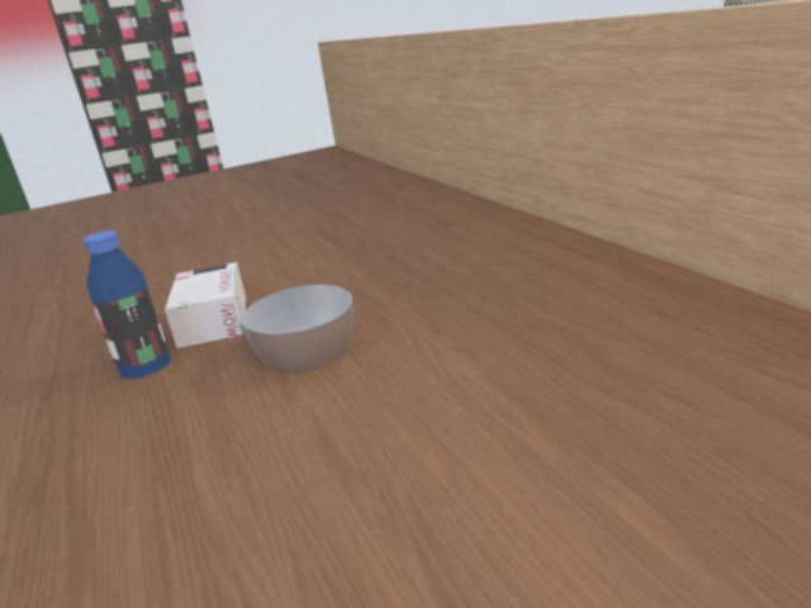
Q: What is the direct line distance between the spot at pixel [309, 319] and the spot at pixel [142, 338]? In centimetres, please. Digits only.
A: 17.3
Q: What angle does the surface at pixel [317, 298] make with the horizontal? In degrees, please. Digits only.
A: 84
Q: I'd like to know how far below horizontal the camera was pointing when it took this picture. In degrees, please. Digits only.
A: 25
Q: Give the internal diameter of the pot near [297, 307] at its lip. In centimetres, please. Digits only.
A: 11.0
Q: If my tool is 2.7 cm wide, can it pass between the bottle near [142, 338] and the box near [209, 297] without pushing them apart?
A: no
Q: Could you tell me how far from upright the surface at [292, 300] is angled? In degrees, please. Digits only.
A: 5
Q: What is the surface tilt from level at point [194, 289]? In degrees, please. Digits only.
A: 0
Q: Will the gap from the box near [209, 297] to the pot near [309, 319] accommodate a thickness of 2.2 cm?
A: yes
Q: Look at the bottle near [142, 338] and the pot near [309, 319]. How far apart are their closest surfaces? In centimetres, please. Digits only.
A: 9.6
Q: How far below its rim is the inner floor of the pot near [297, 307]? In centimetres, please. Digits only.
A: 4.4
